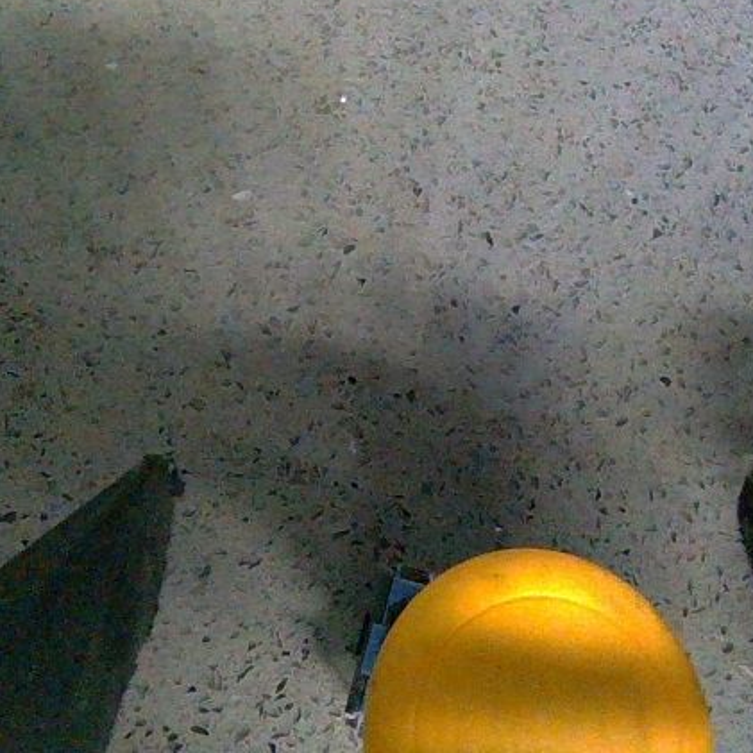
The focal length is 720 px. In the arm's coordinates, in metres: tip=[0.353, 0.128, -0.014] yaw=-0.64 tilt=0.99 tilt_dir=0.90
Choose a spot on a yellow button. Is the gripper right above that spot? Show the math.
Yellow button: at (535, 657)
Where the gripper would land: (408, 552)
Offset right in the picture: about 0.006 m
Offset up in the picture: about -0.023 m
Picture right, in the arm's axes = (cos(yaw), sin(yaw)) = (cos(-0.64), sin(-0.64)) = (0.802, -0.597)
Picture up, in the arm's axes = (-sin(yaw), cos(yaw)) = (0.597, 0.802)
Move = offset right * picture right + offset up * picture up = 0.006 * (0.802, -0.597) + (-0.023) * (0.597, 0.802) = (-0.009, -0.022) m
Target = tip + move = (0.353, 0.128) + (-0.009, -0.022) = (0.344, 0.106) m
Distance to move = sqrt((-0.009)^2 + (-0.022)^2) = 0.024 m
Lined up (within 0.02 m)? 0.024 >= 0.02, so no
